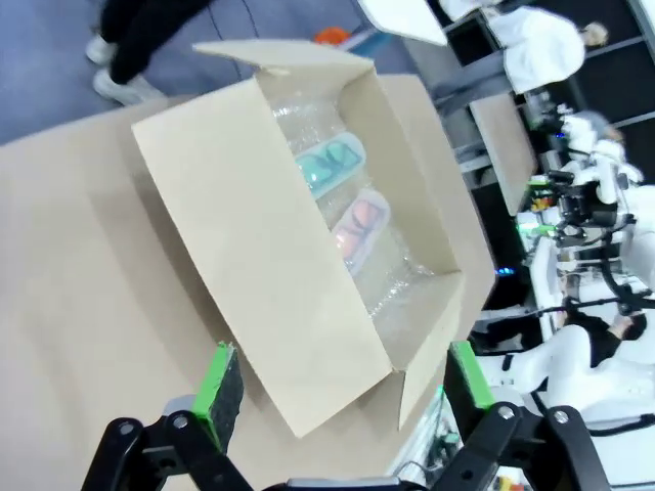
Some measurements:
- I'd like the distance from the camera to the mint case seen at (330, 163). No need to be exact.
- Close to 49cm.
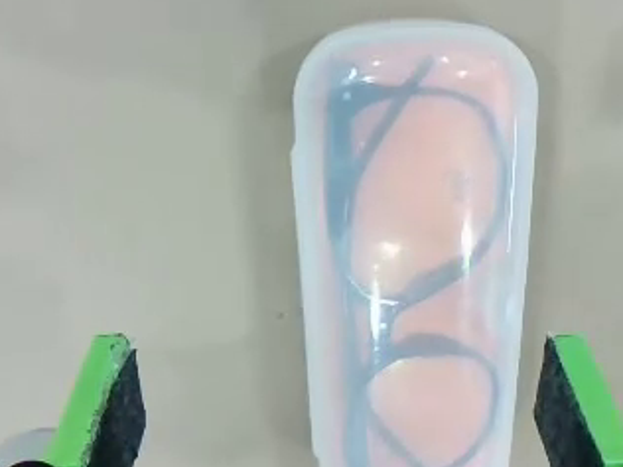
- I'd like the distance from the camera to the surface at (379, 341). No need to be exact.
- Close to 23cm.
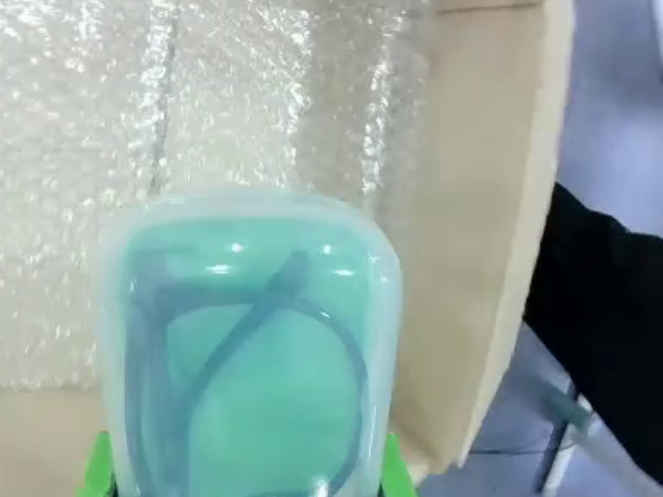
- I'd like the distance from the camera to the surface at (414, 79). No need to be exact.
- Close to 31cm.
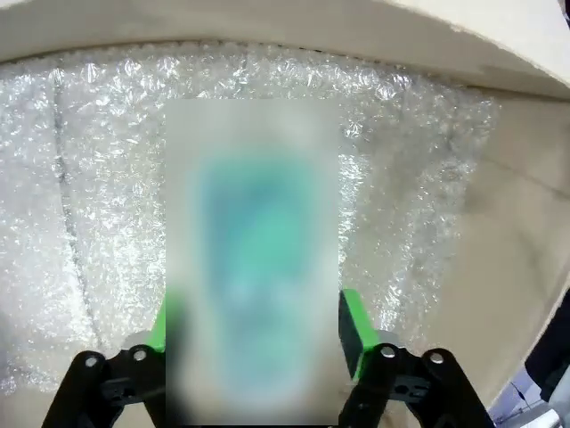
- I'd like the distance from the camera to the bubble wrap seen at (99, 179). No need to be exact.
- Close to 15cm.
